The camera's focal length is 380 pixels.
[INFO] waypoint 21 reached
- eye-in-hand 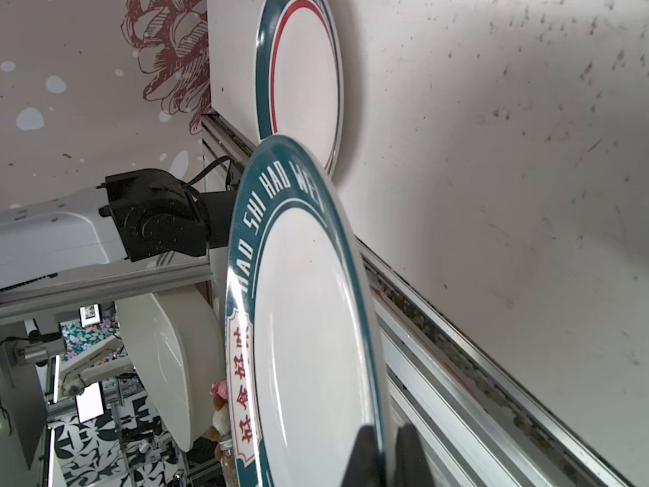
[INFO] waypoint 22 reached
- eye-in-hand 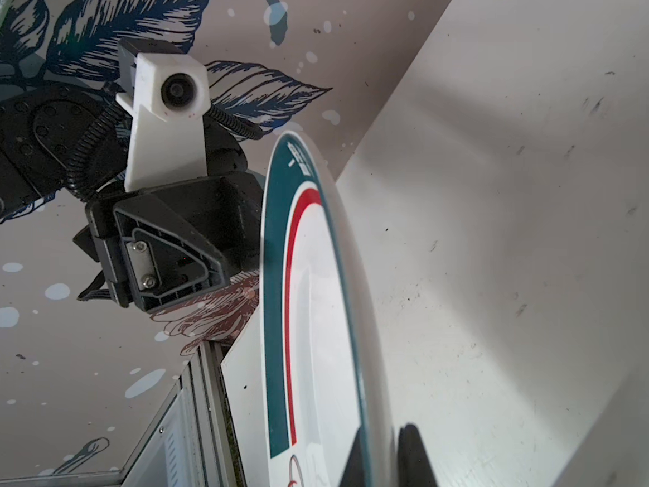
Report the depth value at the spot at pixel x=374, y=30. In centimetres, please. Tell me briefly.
About 47.2 cm.
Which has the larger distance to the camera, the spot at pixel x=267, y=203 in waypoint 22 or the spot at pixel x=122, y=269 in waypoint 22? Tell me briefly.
Probably the spot at pixel x=122, y=269 in waypoint 22.
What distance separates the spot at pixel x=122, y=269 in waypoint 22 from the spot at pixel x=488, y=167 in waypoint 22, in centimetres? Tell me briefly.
approx 28.0 cm
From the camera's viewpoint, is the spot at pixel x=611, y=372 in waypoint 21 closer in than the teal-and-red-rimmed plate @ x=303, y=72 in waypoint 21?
yes
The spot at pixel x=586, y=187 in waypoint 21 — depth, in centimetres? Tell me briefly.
I'd say 13.2 cm.
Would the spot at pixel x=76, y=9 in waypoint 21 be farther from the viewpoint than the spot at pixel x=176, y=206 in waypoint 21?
yes
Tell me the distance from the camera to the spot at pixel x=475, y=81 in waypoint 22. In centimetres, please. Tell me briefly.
About 34.7 cm from the camera.
